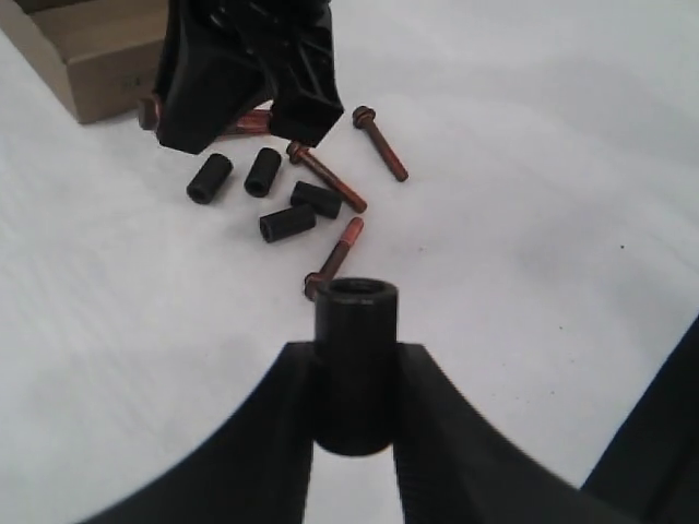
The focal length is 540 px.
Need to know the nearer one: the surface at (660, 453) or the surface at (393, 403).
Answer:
The surface at (393, 403)
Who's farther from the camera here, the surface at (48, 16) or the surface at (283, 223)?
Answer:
The surface at (48, 16)
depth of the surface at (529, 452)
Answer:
306 millimetres
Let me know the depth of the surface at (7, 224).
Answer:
334 millimetres
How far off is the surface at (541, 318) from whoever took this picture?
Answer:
368 millimetres
